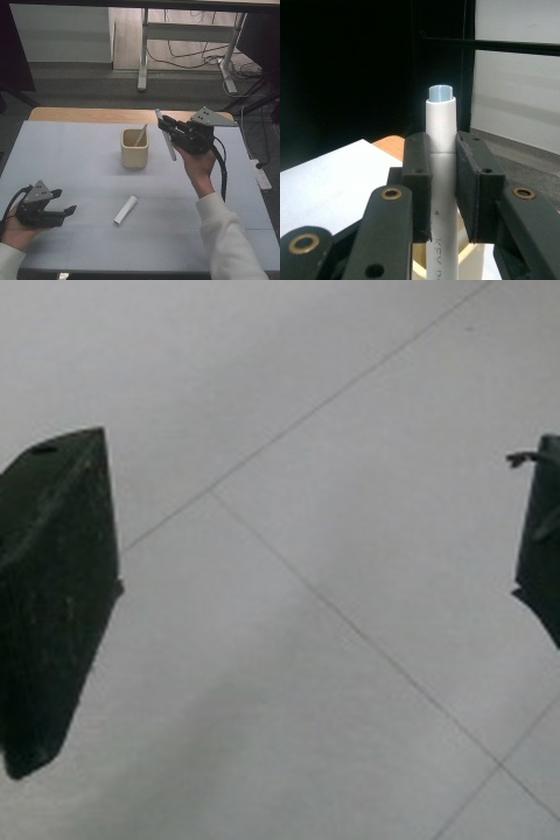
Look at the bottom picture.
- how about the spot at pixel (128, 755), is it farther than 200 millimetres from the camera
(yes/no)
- no
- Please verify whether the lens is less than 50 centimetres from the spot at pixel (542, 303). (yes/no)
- yes
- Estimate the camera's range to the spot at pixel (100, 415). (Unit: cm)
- about 18.2 centimetres
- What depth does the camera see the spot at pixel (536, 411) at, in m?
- about 0.187 metres
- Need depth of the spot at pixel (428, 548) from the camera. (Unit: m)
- about 0.166 metres
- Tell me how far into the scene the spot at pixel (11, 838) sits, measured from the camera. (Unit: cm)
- about 13.2 centimetres
